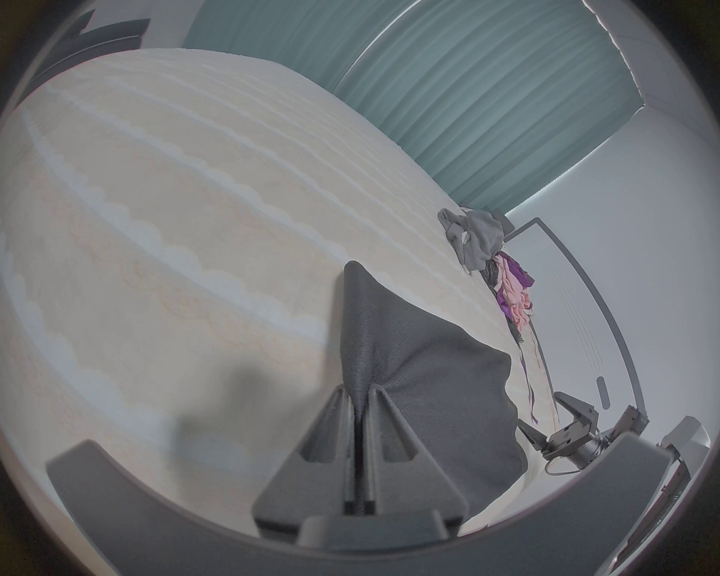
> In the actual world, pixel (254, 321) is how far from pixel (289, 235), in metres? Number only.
0.073
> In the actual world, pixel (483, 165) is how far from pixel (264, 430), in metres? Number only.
1.844
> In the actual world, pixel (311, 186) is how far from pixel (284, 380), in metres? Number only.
0.185
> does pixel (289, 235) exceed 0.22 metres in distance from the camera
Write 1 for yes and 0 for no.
0
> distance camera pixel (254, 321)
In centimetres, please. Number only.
9.7
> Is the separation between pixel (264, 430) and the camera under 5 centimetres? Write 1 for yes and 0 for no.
0
